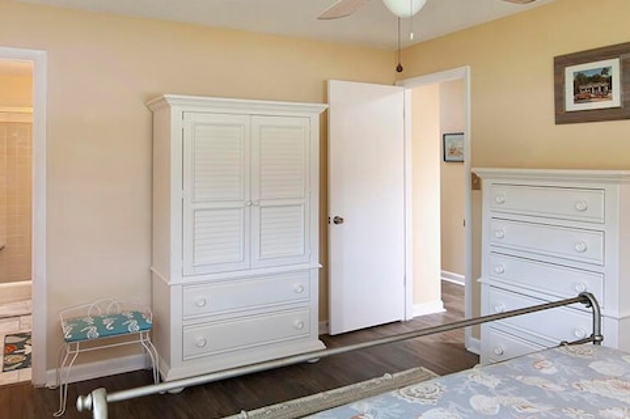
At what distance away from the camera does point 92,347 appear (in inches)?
136

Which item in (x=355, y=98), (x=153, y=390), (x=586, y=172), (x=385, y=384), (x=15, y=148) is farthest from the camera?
(x=15, y=148)

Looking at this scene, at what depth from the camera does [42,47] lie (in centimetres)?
324

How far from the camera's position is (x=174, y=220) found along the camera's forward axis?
3220 mm

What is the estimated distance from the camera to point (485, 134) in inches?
147

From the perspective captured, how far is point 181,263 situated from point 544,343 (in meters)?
2.18

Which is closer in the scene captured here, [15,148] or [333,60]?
[333,60]

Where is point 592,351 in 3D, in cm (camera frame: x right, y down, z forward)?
(102, 52, 186)

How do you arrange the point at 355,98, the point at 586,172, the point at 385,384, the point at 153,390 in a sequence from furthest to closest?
1. the point at 355,98
2. the point at 385,384
3. the point at 586,172
4. the point at 153,390

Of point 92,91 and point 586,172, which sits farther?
point 92,91

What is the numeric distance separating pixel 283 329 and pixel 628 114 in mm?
2549

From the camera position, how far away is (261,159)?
3.47 meters

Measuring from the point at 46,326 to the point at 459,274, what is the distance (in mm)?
4384

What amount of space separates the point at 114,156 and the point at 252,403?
1844 mm

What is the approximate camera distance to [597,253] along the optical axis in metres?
2.53

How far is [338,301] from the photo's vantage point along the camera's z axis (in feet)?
14.0

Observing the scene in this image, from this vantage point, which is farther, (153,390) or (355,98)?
(355,98)

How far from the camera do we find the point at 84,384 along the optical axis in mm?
3374

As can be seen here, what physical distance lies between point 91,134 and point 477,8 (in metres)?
2.69

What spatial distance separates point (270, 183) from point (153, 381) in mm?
1507

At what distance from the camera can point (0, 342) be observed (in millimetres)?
4184

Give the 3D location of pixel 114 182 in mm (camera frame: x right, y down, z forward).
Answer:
(-1351, -183, 3485)

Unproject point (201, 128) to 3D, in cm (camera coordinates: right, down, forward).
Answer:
(-72, -51, 325)
